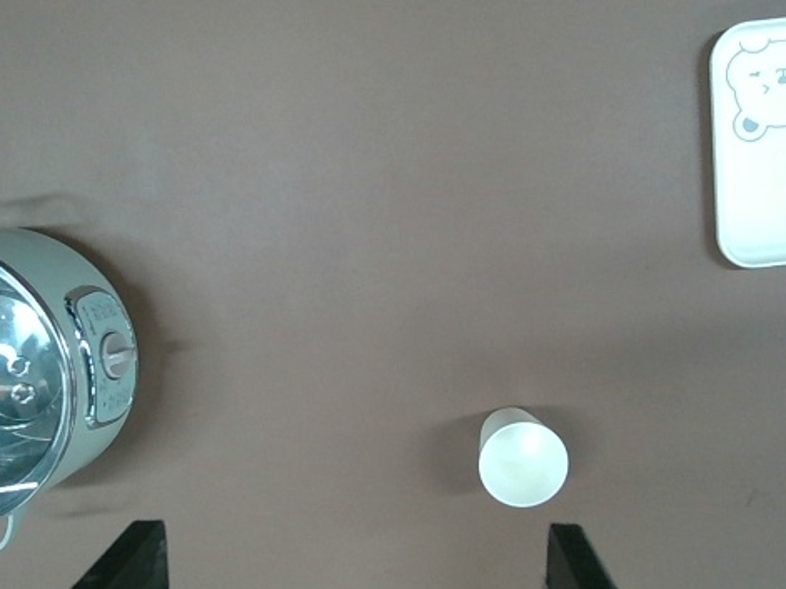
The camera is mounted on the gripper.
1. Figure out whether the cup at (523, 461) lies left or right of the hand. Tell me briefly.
Measured against the claw, the cup at (523, 461) lies right.
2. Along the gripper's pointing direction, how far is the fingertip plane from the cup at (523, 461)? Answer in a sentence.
The approach-axis offset between the TCP and the cup at (523, 461) is 38.5 centimeters.
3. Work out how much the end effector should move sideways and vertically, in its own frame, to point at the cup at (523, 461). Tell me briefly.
Shift 11.8 centimeters right and 9.8 centimeters down.
